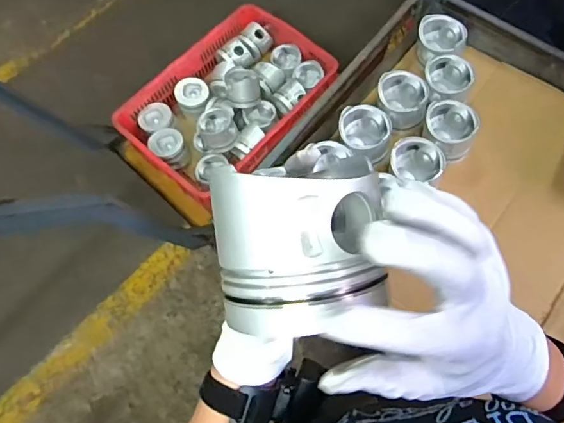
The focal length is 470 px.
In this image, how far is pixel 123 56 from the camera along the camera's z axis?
1.821 metres

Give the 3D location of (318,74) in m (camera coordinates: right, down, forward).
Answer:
(0.121, -0.440, 1.487)

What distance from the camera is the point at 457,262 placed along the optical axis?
0.228m

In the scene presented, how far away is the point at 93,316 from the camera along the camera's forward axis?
1.551m

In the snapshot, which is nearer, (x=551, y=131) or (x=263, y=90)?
(x=551, y=131)

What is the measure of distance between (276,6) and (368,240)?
2.484m

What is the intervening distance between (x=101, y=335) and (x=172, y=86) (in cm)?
79.5

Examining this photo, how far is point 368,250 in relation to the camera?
0.216 m

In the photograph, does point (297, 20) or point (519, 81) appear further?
point (297, 20)

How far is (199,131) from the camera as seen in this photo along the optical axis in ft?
4.585

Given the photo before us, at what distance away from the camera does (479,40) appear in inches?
39.29

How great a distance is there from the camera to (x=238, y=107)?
4.777ft

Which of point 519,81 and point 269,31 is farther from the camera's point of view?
point 269,31

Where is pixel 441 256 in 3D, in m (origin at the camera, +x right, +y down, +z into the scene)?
(0.080, 0.022, 0.226)

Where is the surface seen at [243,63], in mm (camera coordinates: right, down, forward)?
(-120, -479, 1528)

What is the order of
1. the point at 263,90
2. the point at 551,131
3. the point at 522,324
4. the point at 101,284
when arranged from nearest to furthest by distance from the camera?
1. the point at 522,324
2. the point at 551,131
3. the point at 263,90
4. the point at 101,284

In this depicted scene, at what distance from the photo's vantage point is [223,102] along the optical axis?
1.448 metres

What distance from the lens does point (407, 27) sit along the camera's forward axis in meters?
1.026

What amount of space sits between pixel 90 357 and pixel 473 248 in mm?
1510

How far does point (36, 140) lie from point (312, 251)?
1806 mm

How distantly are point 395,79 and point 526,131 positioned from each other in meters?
0.307

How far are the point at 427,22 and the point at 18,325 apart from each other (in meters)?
1.562

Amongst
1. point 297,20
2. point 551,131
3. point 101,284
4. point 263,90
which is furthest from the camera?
point 297,20
